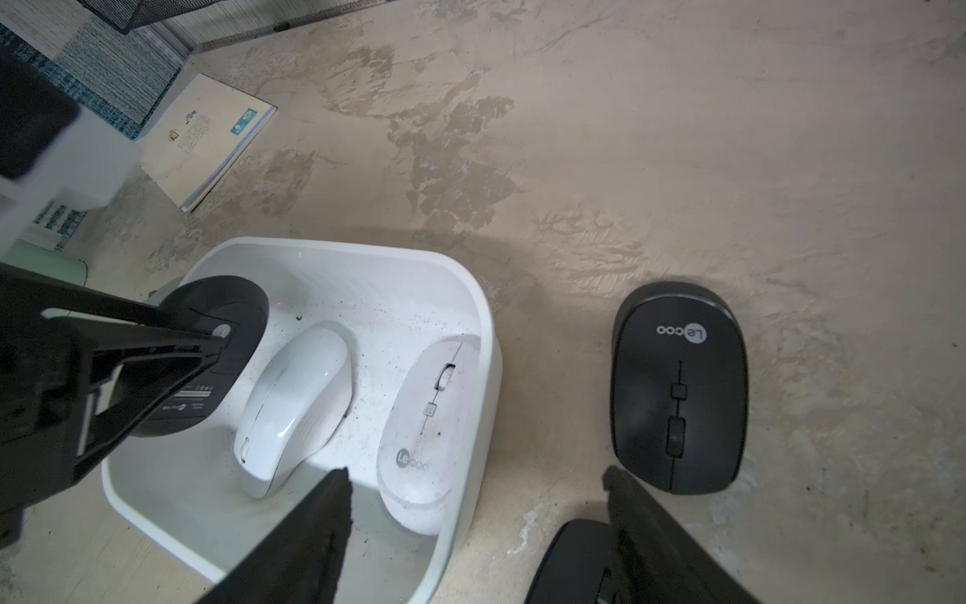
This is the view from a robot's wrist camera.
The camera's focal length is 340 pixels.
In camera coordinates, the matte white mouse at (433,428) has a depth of 18.7 centimetres.
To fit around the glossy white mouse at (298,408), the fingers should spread 6.2 centimetres.
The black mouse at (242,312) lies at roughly 20.3 centimetres from the camera.
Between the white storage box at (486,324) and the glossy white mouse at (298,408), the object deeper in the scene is the glossy white mouse.
